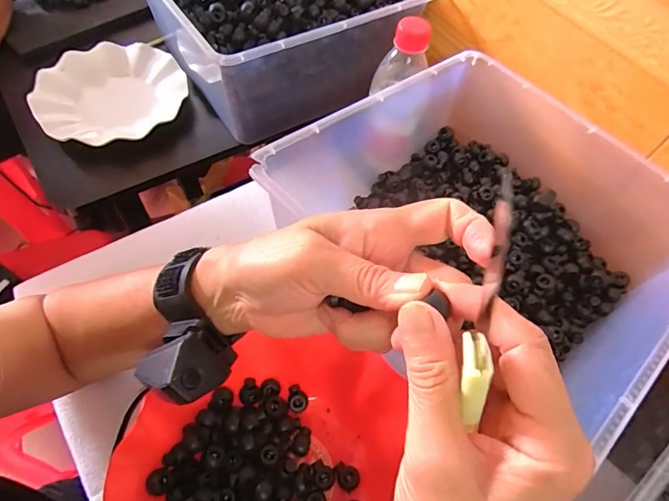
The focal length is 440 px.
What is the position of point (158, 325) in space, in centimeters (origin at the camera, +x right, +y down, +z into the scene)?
(-11.6, 4.9, 28.8)

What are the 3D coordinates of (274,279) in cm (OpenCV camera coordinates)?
(-2.8, 1.4, 20.7)

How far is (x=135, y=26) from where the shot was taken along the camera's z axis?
0.65 meters

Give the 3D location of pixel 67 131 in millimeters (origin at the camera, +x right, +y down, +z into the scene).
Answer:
(-310, -138, 507)

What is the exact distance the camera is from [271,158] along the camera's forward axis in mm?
347

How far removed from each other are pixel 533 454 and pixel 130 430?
26.2cm

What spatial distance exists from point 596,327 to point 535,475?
12.62 inches

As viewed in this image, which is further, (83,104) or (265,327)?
(83,104)

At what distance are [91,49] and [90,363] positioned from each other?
1.537 feet

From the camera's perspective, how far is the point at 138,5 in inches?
26.08

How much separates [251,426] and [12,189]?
773mm

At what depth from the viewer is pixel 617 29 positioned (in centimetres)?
39.1

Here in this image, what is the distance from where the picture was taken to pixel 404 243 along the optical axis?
215 mm

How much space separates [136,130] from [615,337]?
557 millimetres

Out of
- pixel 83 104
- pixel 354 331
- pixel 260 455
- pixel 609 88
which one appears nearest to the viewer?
pixel 354 331

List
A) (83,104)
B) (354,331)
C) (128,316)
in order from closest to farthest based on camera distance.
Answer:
1. (354,331)
2. (128,316)
3. (83,104)

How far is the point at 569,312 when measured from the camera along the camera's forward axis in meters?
0.43

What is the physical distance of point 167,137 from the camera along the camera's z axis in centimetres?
53.8

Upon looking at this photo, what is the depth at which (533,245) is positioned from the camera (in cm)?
45.9

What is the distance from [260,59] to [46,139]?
276 millimetres

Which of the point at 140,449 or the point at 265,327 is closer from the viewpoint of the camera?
the point at 265,327

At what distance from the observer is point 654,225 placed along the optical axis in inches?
17.06

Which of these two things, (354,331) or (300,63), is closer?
(354,331)
